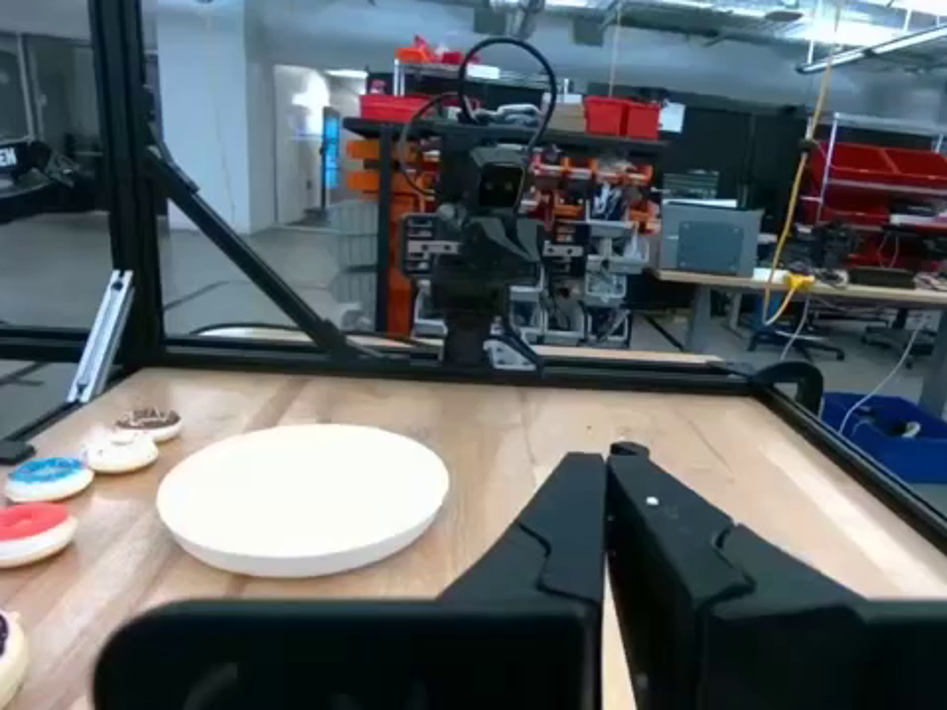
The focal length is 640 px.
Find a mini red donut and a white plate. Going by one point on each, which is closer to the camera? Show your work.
Mini red donut: pixel (26, 531), depth ≈ 37.0 cm
White plate: pixel (296, 501), depth ≈ 44.2 cm
Comparison: 37.0 < 44.2
Answer: mini red donut
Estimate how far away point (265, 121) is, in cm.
434.8
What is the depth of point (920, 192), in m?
3.423
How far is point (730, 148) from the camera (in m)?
3.607
